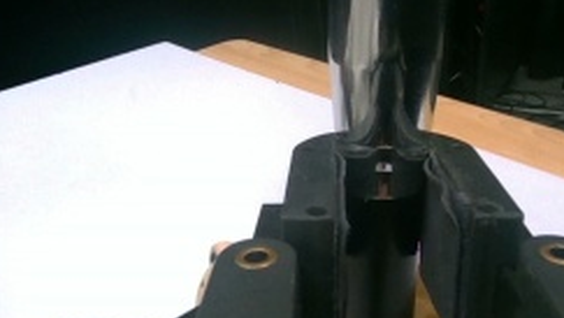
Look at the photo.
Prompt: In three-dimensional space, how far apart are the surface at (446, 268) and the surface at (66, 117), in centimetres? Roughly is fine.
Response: Approximately 43 cm.

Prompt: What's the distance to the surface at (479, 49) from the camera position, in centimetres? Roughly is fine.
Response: Approximately 144 cm.

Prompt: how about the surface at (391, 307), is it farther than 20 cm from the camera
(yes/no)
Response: No.

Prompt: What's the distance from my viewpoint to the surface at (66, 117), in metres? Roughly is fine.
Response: Approximately 0.45 m.

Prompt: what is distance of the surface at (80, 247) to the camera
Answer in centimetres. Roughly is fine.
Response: Approximately 30 cm.

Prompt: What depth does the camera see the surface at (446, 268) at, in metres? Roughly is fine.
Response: Approximately 0.08 m.

